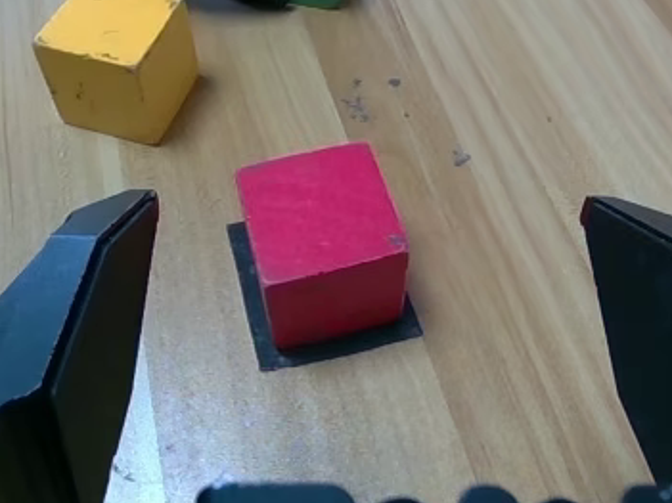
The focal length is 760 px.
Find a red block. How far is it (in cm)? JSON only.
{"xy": [328, 240], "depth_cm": 19.7}
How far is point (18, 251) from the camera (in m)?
0.246
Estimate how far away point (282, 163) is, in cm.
21.4
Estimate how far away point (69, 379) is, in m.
0.083
